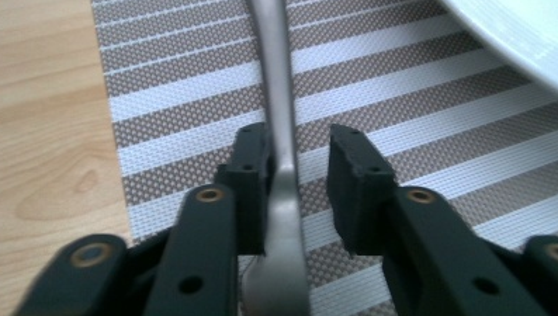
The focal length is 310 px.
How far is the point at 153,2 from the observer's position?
0.450ft

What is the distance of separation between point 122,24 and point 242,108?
68 millimetres

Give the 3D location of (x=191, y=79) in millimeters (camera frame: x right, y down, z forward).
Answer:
(-36, -32, 124)

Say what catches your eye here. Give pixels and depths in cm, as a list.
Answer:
- metal utensil handle (279, 113): 10.7 cm

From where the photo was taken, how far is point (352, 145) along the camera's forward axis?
0.086 metres

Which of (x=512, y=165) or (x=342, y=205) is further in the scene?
(x=512, y=165)

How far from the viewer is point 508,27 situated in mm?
98

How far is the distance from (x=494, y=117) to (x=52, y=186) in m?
0.171

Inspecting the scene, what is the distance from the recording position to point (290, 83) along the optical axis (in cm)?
11.4

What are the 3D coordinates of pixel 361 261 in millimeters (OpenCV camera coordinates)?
(28, 35, 103)

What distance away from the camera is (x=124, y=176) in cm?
10.9

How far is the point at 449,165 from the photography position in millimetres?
116

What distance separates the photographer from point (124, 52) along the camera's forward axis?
5.01 inches

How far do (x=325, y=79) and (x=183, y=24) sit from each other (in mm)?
67

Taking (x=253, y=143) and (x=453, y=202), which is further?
(x=453, y=202)

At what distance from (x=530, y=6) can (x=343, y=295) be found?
0.504 feet

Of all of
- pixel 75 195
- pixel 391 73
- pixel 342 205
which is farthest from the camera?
pixel 391 73

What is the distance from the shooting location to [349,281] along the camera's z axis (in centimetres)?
10.0
